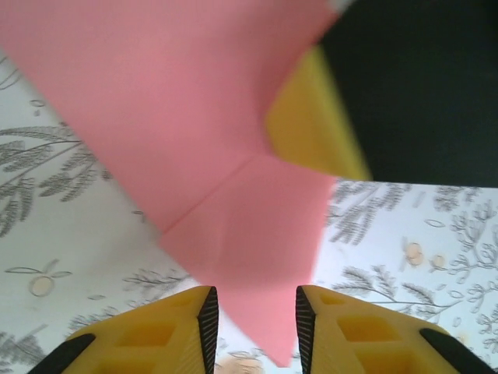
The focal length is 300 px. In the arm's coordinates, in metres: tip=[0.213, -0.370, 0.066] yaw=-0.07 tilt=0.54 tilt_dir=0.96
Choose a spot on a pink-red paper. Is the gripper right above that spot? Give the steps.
Pink-red paper: at (166, 85)
Going straight down, the gripper lands at: (225, 262)
Gap right in the image ≈ -0.026 m
Gap up in the image ≈ 0.079 m
Image right, in the arm's axes = (cos(yaw), sin(yaw)) = (cos(-0.07), sin(-0.07)) = (0.998, -0.070)
Image up, in the arm's axes = (-sin(yaw), cos(yaw)) = (0.070, 0.998)
Move = gap right · image right + gap up · image up = -0.026 · (0.998, -0.070) + 0.079 · (0.070, 0.998) = (-0.020, 0.081) m
Goal = tip + move = (0.213, -0.370) + (-0.020, 0.081) = (0.193, -0.289) m
Length of the move = √((-0.020)² + 0.081²) = 0.083 m
Lined up (within 0.02 m)? 0.083 ≥ 0.02, so no
